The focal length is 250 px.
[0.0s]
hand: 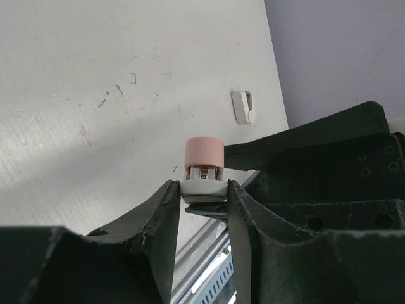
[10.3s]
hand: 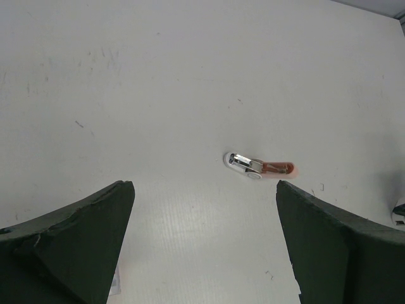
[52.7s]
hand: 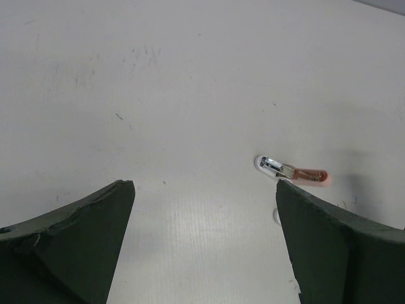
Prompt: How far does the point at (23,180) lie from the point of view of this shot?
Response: ~11.6 inches.

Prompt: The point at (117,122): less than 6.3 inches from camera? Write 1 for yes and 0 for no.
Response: 0

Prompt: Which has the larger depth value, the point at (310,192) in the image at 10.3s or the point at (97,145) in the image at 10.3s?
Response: The point at (310,192) in the image at 10.3s.

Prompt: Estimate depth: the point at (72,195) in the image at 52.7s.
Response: ~12.1 inches.

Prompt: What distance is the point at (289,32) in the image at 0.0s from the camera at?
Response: ~24.8 inches.

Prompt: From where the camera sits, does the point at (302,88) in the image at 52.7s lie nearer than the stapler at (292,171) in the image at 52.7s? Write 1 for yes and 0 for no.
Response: 0

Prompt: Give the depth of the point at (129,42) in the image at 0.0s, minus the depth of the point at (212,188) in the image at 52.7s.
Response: -2.6 inches.

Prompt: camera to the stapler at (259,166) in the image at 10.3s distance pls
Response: ~15.6 inches.

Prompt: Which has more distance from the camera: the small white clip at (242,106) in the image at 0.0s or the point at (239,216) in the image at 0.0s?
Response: The small white clip at (242,106) in the image at 0.0s.

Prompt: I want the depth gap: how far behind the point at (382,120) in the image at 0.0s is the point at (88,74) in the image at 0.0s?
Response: ~4.7 inches.

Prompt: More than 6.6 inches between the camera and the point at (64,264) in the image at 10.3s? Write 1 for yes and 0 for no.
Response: 0

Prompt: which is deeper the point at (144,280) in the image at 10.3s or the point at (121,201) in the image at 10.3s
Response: The point at (144,280) in the image at 10.3s.

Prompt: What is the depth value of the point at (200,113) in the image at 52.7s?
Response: ~15.2 inches.

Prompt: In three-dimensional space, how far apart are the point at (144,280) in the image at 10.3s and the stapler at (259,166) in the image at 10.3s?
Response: ~9.1 inches.

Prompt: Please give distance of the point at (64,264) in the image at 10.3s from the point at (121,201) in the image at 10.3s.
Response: ~2.1 inches.

